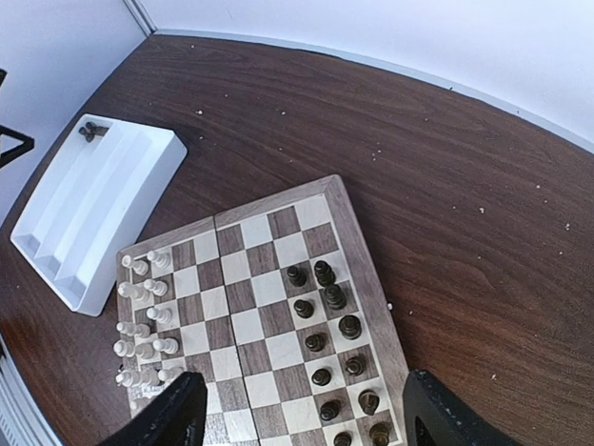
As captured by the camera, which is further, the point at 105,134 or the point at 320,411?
the point at 105,134

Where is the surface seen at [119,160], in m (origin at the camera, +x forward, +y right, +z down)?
(0.422, -0.262, -0.091)

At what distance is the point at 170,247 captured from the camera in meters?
0.34

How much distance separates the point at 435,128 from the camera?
0.36m

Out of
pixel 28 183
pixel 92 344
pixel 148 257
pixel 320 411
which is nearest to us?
pixel 320 411

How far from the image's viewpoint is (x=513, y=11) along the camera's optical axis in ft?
0.84

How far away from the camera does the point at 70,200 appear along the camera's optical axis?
430mm

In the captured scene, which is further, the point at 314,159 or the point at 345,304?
the point at 314,159

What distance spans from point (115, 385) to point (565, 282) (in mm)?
526

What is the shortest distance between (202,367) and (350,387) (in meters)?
0.14

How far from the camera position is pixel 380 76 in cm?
41.8

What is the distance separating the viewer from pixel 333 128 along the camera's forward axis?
0.40 meters

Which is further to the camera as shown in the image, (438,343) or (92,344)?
(92,344)

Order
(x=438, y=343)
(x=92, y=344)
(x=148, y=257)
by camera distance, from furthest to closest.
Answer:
1. (x=92, y=344)
2. (x=148, y=257)
3. (x=438, y=343)

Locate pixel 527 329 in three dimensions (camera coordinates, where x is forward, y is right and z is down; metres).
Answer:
(0.251, 0.227, 0.106)

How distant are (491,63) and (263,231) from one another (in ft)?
1.18

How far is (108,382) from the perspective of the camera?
1.046 ft

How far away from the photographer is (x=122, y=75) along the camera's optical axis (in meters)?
0.59

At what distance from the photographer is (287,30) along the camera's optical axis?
0.49 metres

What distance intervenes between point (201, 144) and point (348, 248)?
0.26 meters

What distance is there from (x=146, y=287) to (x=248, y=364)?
13.0 centimetres

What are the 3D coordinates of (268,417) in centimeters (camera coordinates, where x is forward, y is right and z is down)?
(25.2, -2.5, 17.3)

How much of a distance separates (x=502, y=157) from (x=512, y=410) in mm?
280
